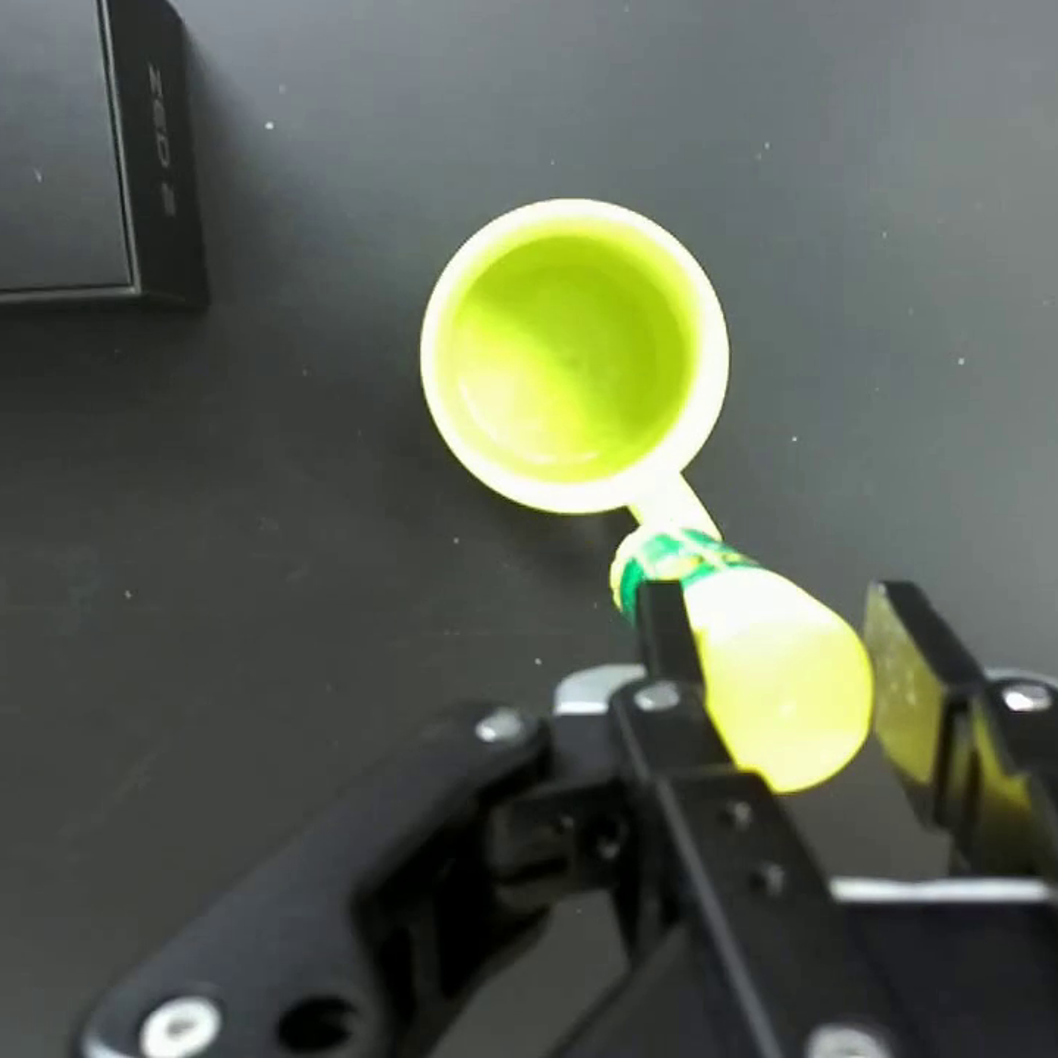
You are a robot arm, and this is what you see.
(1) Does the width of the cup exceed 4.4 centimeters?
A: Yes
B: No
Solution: A: Yes
